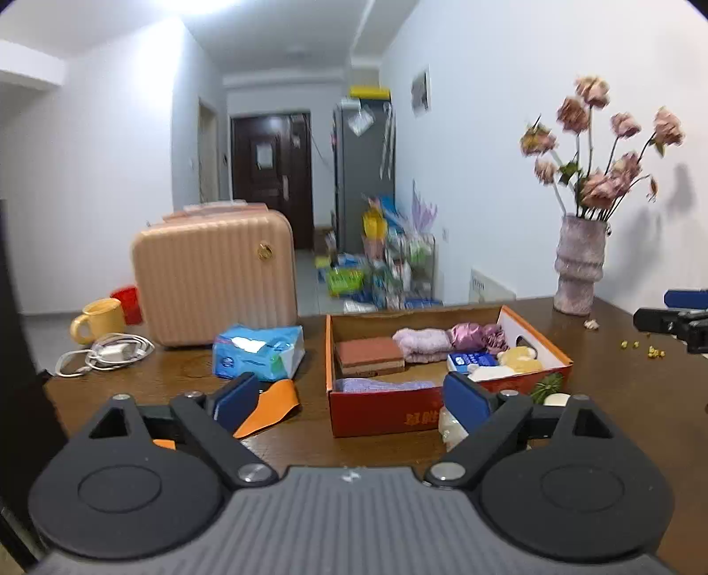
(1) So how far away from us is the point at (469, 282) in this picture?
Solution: The camera is 1.72 m from the point at (469, 282).
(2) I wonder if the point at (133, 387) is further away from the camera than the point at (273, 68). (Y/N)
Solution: N
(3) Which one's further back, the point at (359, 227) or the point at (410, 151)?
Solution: Farther: the point at (359, 227)
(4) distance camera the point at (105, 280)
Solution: Maybe 2.42 m.
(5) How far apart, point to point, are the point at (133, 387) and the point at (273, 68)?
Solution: 4.54 m or so.
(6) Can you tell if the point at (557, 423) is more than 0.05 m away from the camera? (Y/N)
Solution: Y
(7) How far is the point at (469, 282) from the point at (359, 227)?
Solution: I get 1.65 m.
